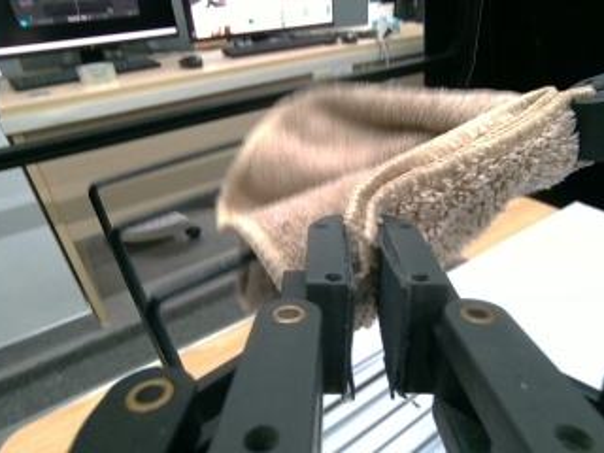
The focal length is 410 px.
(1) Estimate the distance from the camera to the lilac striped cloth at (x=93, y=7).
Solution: I can't tell, because I don't see any lilac striped cloth.
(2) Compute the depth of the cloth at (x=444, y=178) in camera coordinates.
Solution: 12.3 cm.
